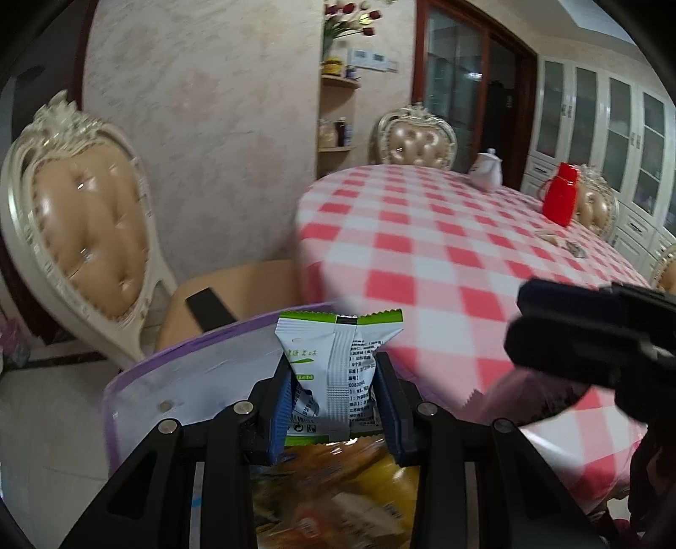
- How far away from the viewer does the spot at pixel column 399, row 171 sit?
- 82.9 cm
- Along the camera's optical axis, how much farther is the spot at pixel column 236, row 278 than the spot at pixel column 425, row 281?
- 37.9 cm
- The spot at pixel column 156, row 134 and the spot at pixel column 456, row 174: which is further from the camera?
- the spot at pixel column 456, row 174
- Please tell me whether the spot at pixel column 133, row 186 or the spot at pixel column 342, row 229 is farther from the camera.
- the spot at pixel column 133, row 186
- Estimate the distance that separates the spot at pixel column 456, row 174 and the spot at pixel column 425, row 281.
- 96.2 cm
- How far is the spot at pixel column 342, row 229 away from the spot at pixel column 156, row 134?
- 91.0 cm
